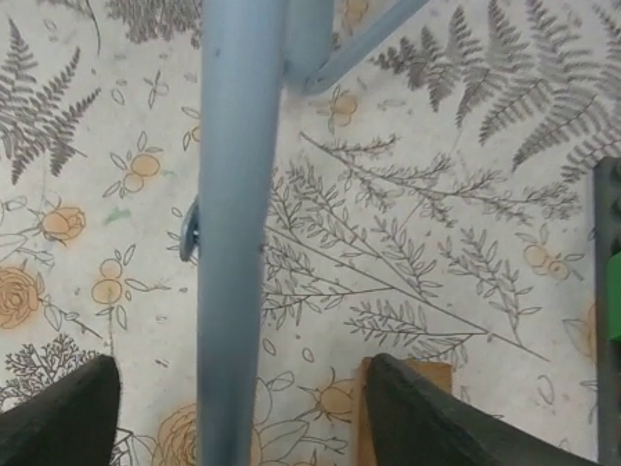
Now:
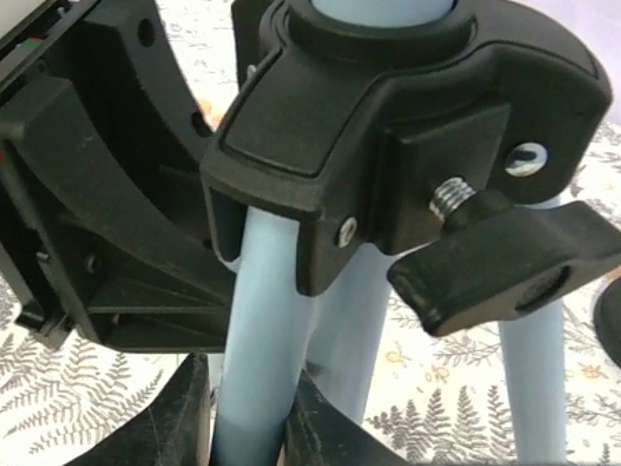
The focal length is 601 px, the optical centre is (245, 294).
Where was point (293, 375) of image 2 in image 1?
moved
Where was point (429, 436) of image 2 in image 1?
[457, 66]
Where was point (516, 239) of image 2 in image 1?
moved
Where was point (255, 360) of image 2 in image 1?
moved
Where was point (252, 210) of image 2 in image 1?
out of view
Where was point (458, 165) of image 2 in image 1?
out of view
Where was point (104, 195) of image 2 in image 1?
out of view
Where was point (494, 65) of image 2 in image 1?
out of view
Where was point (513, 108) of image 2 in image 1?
out of view
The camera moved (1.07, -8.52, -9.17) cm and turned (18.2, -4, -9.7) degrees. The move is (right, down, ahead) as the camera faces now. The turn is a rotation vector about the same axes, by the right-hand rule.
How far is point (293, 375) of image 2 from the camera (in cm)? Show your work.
Match in image 1: it moved, so can't triangulate
Estimated depth ≈ 10.9 cm
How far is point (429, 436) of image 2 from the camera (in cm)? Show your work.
Match in image 1: (457, 66)
Lens distortion: small
Without the rotation = (457, 66) rotated by (-18.2, 4, 9.7) degrees = (511, 303)
Parallax in y = 303 - 436 = -133 px
Pixels from centre = 303 - 294 = 9 px
Depth = (focal length × move down - pixels from centre × move ahead) / parallax = (601 × (-8.52) - 9 × (-9.17)) / (-133) = (-5120.52 - (-82.53)) / (-133) = -5037.99 / (-133) = 37.9 cm
